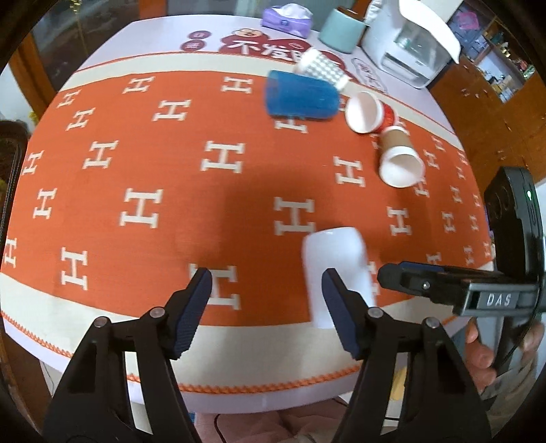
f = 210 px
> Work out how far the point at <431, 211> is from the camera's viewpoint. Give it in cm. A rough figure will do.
Approx. 31 centimetres
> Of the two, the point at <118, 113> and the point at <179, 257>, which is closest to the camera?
The point at <179, 257>
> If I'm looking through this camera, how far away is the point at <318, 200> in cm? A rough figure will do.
Approx. 26 centimetres
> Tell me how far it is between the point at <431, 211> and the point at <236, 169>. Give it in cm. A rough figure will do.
Approx. 36 centimetres
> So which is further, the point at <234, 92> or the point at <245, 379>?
The point at <234, 92>
